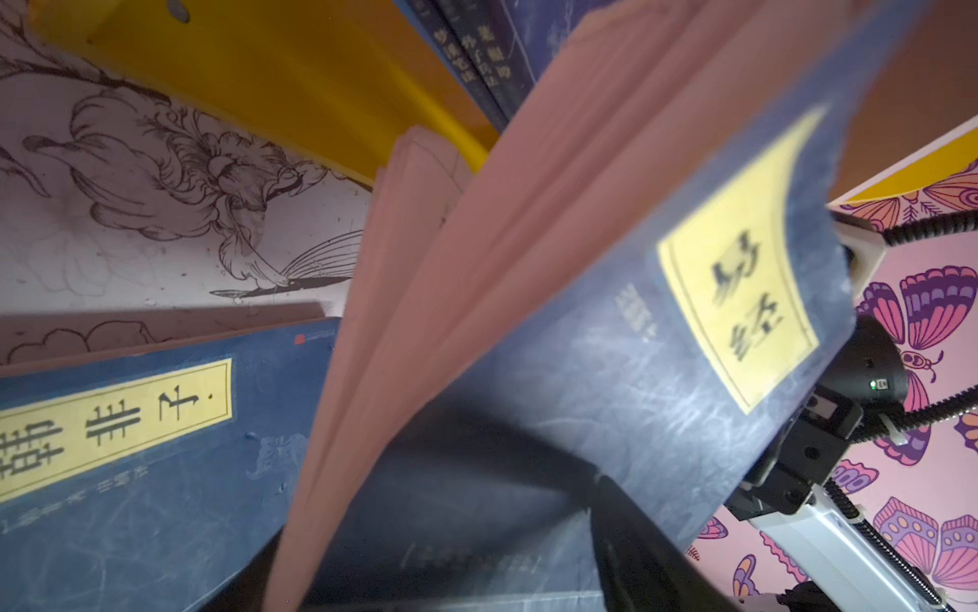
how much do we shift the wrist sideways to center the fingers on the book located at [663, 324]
About 42 mm to the right.
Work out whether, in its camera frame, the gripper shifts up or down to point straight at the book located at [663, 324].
Go up.
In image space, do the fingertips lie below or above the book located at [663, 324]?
The fingertips appear below the book located at [663, 324] in the image.
